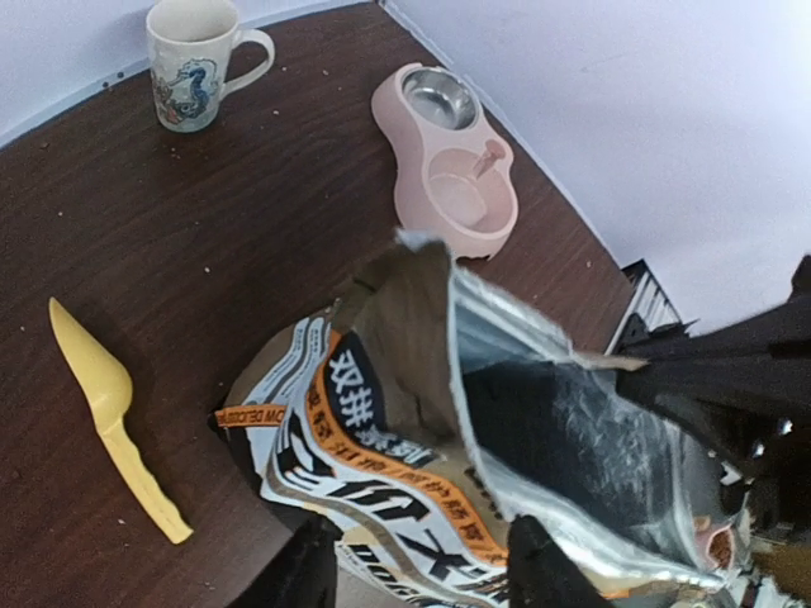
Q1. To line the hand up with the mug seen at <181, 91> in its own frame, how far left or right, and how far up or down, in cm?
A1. 23.9 left, 15.1 up

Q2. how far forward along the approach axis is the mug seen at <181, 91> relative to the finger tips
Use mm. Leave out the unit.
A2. 338

